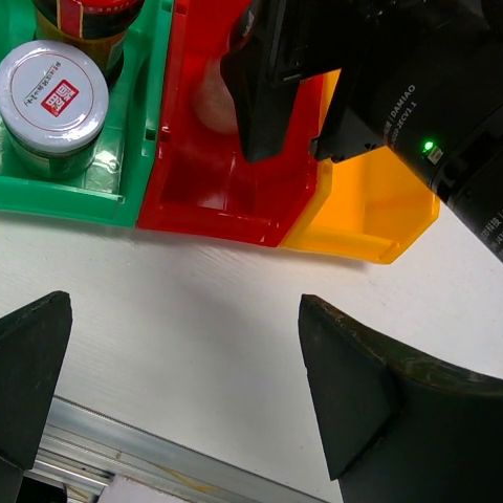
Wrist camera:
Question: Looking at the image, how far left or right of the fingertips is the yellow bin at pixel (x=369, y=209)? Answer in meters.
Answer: 0.17 meters right

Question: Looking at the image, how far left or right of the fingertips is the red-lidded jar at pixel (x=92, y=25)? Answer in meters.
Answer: 0.05 meters left

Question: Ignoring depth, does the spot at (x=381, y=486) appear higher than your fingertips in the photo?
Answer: no

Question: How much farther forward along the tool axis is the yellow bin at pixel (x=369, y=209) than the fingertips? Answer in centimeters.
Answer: approx. 21 centimeters

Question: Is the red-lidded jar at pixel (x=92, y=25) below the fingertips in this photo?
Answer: no

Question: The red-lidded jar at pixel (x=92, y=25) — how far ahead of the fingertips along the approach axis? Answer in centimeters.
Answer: approx. 15 centimeters

